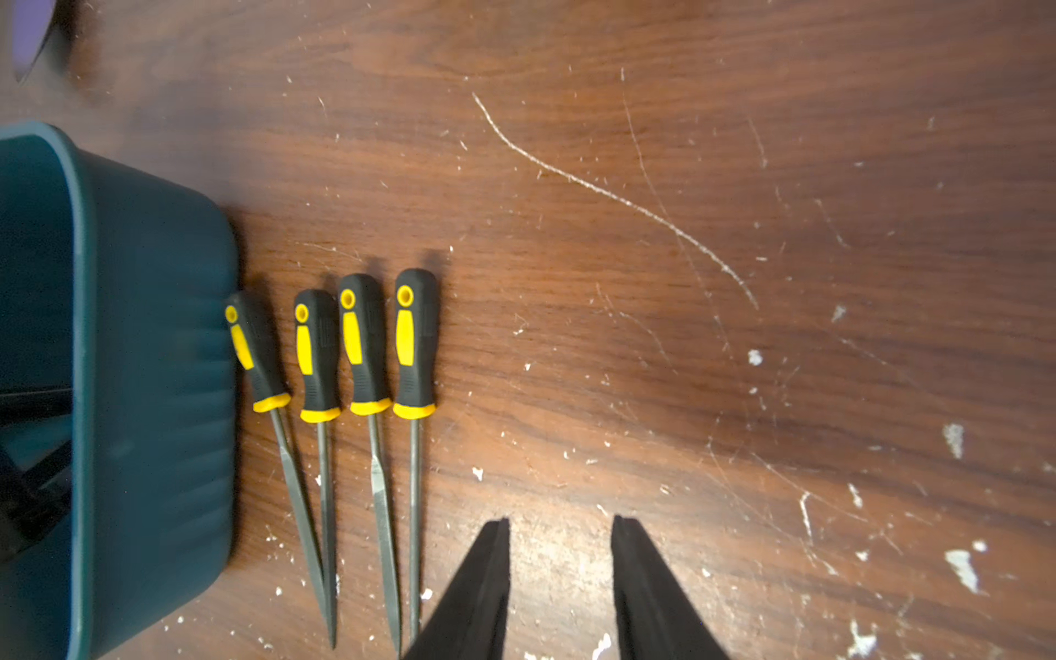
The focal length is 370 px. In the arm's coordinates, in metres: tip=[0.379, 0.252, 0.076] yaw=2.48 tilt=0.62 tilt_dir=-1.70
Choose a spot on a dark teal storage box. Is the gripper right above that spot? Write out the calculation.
Dark teal storage box: pixel (119, 257)
Going straight down, the gripper lands at: (603, 477)
Gap right in the picture ≈ -0.201 m
Gap up in the picture ≈ 0.083 m
Picture right, in the arm's axes = (cos(yaw), sin(yaw)) = (cos(2.48), sin(2.48)) = (-0.789, 0.614)
Picture up, in the arm's axes = (-sin(yaw), cos(yaw)) = (-0.614, -0.789)
Move = gap right × picture right + gap up × picture up = -0.201 × (-0.789, 0.614) + 0.083 × (-0.614, -0.789) = (0.108, -0.189) m
Target = tip + move = (0.379, 0.252) + (0.108, -0.189) = (0.487, 0.063) m
Length of the move = √(0.108² + (-0.189)²) = 0.218 m
Lined up (within 0.02 m)? 0.218 ≥ 0.02, so no
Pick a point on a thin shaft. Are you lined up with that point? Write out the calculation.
Thin shaft: pixel (379, 482)
Going straight down, the gripper lands at: (603, 477)
Gap right in the picture ≈ -0.110 m
Gap up in the picture ≈ -0.013 m
Picture right, in the arm's axes = (cos(yaw), sin(yaw)) = (cos(2.48), sin(2.48)) = (-0.789, 0.614)
Picture up, in the arm's axes = (-sin(yaw), cos(yaw)) = (-0.614, -0.789)
Move = gap right × picture right + gap up × picture up = -0.110 × (-0.789, 0.614) + (-0.013) × (-0.614, -0.789) = (0.095, -0.057) m
Target = tip + move = (0.379, 0.252) + (0.095, -0.057) = (0.474, 0.195) m
Length of the move = √(0.095² + (-0.057)²) = 0.111 m
Lined up (within 0.02 m)? 0.111 ≥ 0.02, so no
